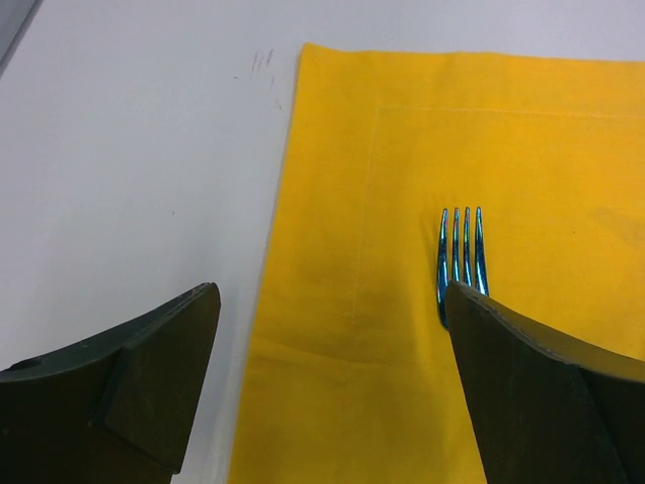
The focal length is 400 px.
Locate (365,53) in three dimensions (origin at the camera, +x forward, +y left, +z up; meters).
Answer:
(0.248, -0.024, 0.119)

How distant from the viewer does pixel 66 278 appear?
19.3cm

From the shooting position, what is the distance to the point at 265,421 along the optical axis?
0.535 ft

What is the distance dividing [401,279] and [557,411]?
0.372 ft

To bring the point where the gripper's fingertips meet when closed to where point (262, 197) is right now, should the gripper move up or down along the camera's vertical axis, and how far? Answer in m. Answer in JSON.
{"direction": "up", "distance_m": 0.043}

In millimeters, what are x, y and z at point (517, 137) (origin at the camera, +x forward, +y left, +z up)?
(218, -106, 59)

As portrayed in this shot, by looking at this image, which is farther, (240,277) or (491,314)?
(240,277)

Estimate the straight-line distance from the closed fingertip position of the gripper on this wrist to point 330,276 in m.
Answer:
0.04

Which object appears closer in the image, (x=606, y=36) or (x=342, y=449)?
(x=342, y=449)

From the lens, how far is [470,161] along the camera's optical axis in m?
0.21

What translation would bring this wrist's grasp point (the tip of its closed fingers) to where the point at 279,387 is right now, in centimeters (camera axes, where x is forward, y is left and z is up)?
(1.9, 2.2, -4.3)

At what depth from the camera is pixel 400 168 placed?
0.21 m

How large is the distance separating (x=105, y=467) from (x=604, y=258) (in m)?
0.21

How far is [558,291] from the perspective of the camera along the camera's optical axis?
18.2 centimetres

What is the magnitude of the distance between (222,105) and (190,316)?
0.15 m

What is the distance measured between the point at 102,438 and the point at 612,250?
21.8 centimetres

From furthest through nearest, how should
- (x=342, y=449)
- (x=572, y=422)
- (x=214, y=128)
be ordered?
(x=214, y=128), (x=342, y=449), (x=572, y=422)

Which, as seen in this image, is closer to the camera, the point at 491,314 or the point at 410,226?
the point at 491,314

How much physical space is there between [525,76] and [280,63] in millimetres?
151

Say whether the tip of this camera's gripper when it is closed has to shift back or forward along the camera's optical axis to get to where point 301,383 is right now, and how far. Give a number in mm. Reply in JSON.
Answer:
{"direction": "forward", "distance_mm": 20}

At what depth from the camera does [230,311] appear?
18.4 centimetres

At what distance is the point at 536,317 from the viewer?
0.583 feet

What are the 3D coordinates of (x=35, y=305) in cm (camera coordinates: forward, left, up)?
(18.8, 14.1, -3.0)

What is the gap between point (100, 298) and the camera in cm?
18.8

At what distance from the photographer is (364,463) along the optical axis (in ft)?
0.51

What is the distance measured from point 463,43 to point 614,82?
0.301 feet

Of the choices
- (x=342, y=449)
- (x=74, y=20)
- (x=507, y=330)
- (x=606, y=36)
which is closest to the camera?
(x=507, y=330)
